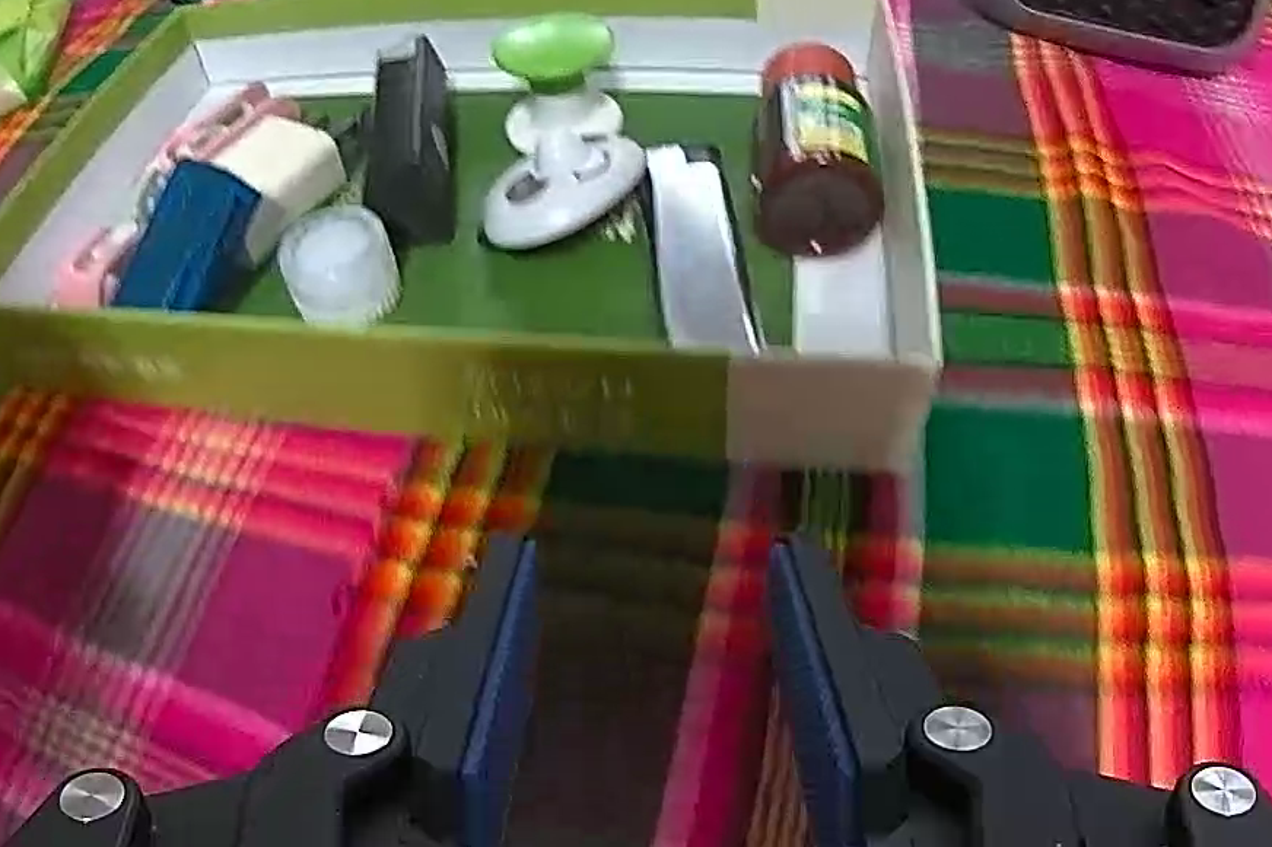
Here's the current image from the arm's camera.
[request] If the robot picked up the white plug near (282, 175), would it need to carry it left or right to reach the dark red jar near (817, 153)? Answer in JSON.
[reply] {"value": "right"}
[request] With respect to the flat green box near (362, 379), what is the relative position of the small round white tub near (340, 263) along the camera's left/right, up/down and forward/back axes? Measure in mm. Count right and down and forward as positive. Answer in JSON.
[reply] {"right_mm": -14, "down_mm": -26, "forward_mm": 26}
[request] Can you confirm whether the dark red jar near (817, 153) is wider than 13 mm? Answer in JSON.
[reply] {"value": true}
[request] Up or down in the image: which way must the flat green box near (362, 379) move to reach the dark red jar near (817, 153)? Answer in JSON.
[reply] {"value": "up"}
